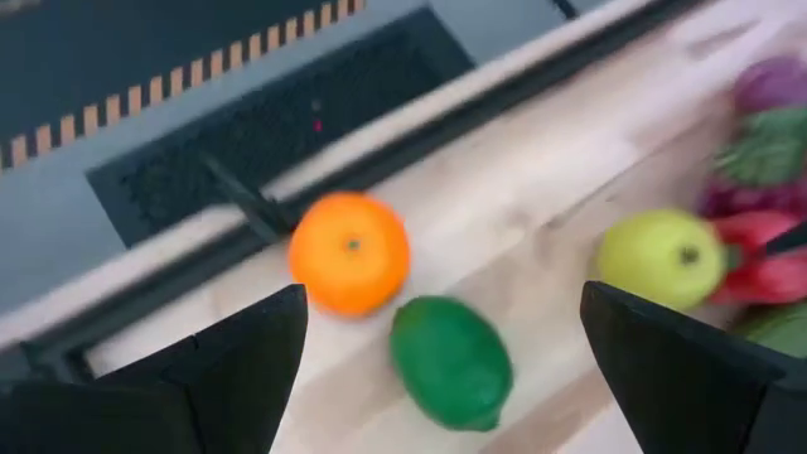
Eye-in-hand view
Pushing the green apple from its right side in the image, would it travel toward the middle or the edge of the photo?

The middle

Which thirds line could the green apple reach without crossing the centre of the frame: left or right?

Right

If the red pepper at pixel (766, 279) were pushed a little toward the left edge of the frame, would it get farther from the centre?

No

